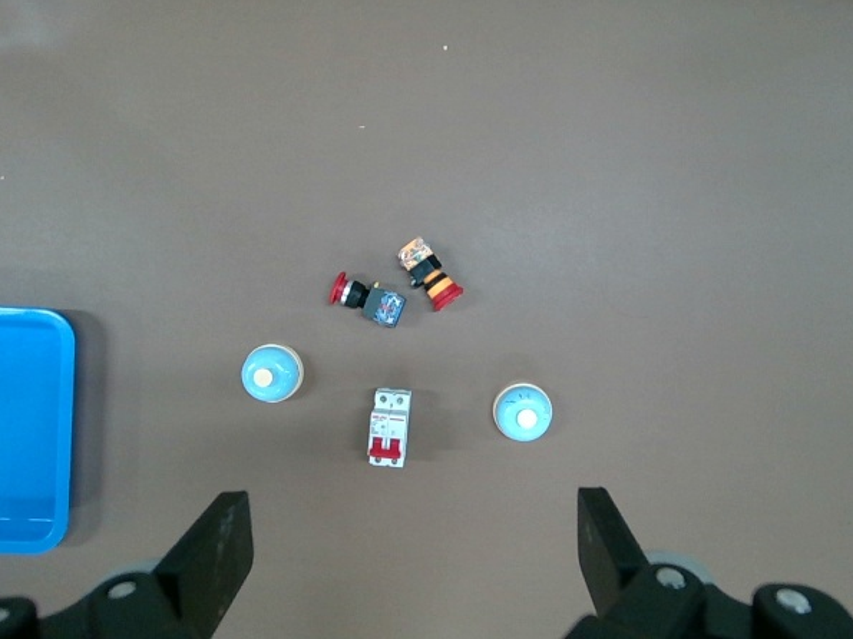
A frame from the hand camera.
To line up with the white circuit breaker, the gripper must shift left.
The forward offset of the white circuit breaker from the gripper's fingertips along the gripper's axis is 37.8 cm.
